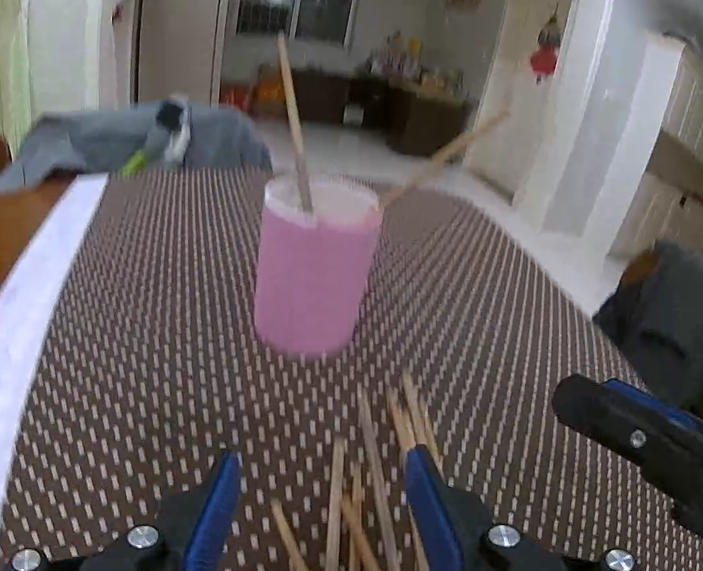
| pixel (392, 446) depth from viewpoint (centimetres) | 23.5 |
| the pink cup at pixel (313, 271) z distance from camera (centimetres) | 24.8 |
| camera-to-pixel (326, 291) distance (centimetres) | 25.7 |
| measured distance pixel (396, 138) to pixel (326, 291) (centimetres) | 365.2 |
| pixel (334, 96) vs pixel (285, 354) nearer camera | pixel (285, 354) |
| estimated 3D distance, pixel (334, 96) to the pink cup at pixel (313, 271) (centimetres) | 430.2 |
| which farther pixel (290, 13) or pixel (102, 64) | pixel (290, 13) |
| pixel (396, 138) distance from viewpoint (centimetres) | 361.4 |
